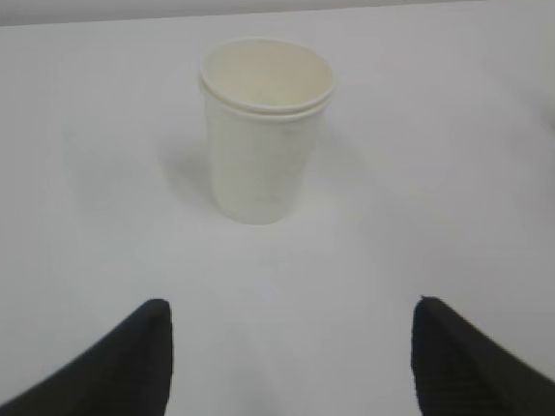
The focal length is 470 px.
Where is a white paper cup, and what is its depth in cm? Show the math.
Location: (267, 88)
Opposite edges: (266, 39), (266, 222)
Span in pixels = 222 - 39 = 183 px
Physical span ≈ 10.2 cm
Depth = focal length * physical span / span in pixels = 470 * 10.2 / 183 = 26.2 cm
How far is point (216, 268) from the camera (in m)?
0.250
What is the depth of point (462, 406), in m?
0.088
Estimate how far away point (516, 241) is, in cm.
29.6
